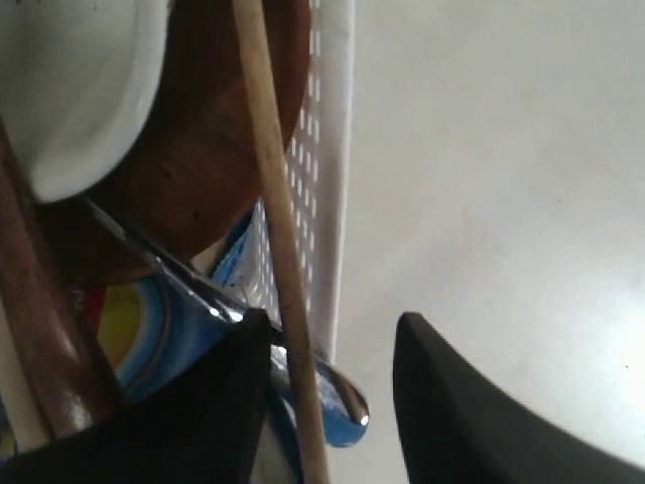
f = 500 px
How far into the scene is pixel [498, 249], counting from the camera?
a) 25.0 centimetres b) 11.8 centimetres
a

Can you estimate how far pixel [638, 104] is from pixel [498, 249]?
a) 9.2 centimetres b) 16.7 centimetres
a

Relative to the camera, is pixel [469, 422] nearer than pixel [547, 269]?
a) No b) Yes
b

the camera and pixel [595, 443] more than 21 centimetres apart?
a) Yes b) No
a

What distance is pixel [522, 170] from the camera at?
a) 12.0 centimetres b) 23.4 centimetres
b

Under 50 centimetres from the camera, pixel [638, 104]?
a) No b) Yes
b

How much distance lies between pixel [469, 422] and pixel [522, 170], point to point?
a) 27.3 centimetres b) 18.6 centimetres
b

